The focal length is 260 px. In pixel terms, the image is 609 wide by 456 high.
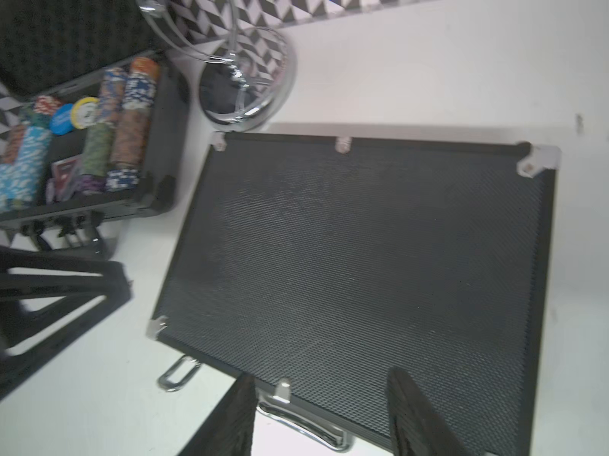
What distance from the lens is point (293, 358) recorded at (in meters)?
0.202

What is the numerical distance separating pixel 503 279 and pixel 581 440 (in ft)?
0.381

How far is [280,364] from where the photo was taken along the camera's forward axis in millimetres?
203

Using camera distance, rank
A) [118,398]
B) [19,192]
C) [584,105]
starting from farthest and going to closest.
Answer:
[19,192] → [118,398] → [584,105]

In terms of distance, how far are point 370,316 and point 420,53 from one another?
276 mm

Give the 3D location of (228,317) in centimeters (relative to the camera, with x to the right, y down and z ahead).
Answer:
(-7.0, 7.7, 22.8)

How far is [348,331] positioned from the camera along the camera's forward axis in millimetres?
198

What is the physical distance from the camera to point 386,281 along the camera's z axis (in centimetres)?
19.9

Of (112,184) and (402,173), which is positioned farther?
(112,184)

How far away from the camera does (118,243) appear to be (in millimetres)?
355

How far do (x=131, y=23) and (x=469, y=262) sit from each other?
1.647 feet

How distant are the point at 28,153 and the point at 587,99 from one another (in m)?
0.731

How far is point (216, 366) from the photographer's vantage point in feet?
0.712

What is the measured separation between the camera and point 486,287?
7.02 inches

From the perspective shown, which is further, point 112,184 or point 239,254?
point 112,184

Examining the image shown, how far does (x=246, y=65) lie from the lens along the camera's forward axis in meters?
0.341

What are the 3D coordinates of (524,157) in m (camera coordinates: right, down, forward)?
(0.158, -0.047, 0.193)
